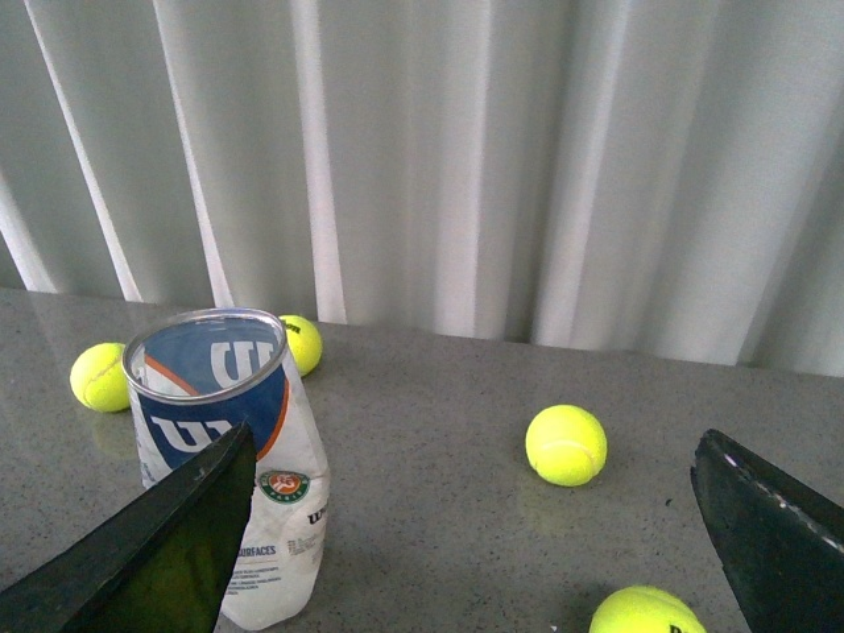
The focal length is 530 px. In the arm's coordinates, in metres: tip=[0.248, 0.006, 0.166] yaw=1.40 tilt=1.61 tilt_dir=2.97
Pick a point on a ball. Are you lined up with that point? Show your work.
Ball: at (563, 441)
Spot straight below the gripper: below the picture
Offset right in the picture: about 0.102 m
Offset up in the picture: about 0.255 m
Picture right, in the arm's axes = (cos(yaw), sin(yaw)) = (cos(1.40), sin(1.40)) = (0.170, 0.985)
Picture up, in the arm's axes = (-sin(yaw), cos(yaw)) = (-0.985, 0.170)
Move = offset right * picture right + offset up * picture up = 0.102 * (0.170, 0.985) + 0.255 * (-0.985, 0.170) = (-0.234, 0.144) m
Target = tip + move = (0.248, 0.006) + (-0.234, 0.144) = (0.014, 0.150) m
Distance to move = sqrt((-0.234)^2 + 0.144^2) = 0.275 m
Lined up (within 0.02 m)? 0.275 >= 0.02, so no
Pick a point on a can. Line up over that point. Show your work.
Can: at (230, 350)
Spot straight below the gripper: below the picture
Offset right in the picture: about -0.100 m
Offset up in the picture: about 0.134 m
Picture right, in the arm's axes = (cos(yaw), sin(yaw)) = (cos(1.40), sin(1.40)) = (0.170, 0.985)
Picture up, in the arm's axes = (-sin(yaw), cos(yaw)) = (-0.985, 0.170)
Move = offset right * picture right + offset up * picture up = -0.100 * (0.170, 0.985) + 0.134 * (-0.985, 0.170) = (-0.149, -0.076) m
Target = tip + move = (0.248, 0.006) + (-0.149, -0.076) = (0.099, -0.070) m
Distance to move = sqrt((-0.149)^2 + (-0.076)^2) = 0.167 m
Lined up before moving (within 0.02 m)? 0.167 >= 0.02, so no
